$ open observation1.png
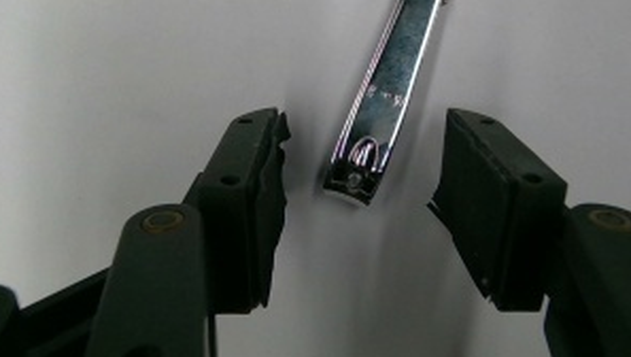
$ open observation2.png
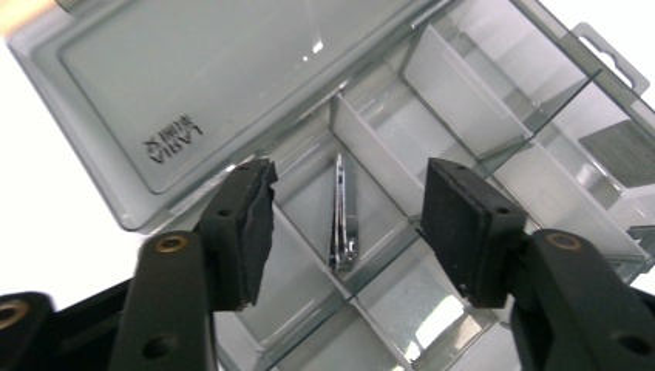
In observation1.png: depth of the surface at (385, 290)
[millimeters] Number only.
117

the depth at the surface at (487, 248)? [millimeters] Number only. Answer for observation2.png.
76

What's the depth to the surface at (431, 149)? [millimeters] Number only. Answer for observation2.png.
173

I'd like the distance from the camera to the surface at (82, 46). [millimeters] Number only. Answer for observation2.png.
170

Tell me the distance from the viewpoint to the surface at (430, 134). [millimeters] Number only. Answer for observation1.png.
109

